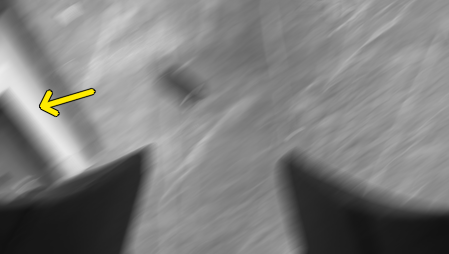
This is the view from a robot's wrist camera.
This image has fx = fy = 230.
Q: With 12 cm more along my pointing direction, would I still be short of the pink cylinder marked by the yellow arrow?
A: No.
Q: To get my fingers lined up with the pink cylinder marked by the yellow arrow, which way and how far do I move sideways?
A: Should be 15.8 cm to the left.
